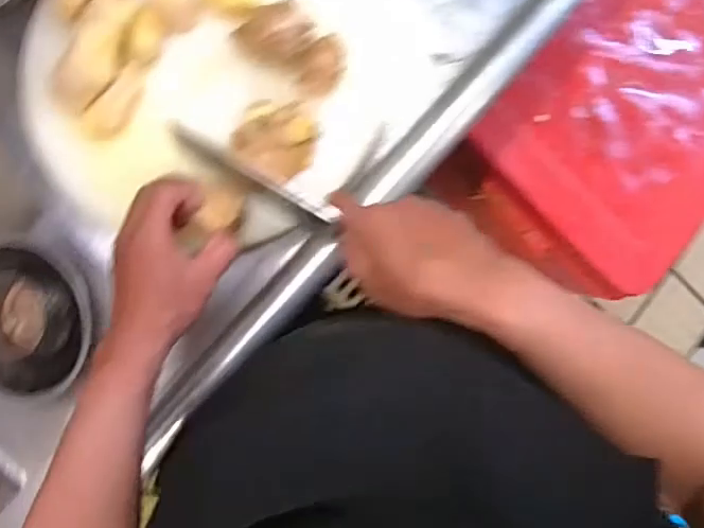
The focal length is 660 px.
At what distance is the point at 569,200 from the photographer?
0.936 metres

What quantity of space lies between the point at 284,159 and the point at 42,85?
24.6 cm

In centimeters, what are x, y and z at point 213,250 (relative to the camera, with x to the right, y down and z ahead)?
(-11.3, -1.0, 53.0)

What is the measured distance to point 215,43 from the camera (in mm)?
573

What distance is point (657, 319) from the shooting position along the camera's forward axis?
4.876ft

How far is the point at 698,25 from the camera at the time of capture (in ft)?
3.081

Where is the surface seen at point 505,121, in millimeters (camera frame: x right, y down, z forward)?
(231, -212, 948)

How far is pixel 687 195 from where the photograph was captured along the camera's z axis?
94.7 centimetres

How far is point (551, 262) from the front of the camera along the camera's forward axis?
3.420ft

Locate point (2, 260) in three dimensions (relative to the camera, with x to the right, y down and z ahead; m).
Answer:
(-0.559, 0.008, 0.942)

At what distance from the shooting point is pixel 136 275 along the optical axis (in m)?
0.489

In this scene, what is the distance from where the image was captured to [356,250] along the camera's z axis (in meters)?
0.493

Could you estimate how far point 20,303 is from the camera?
979 mm
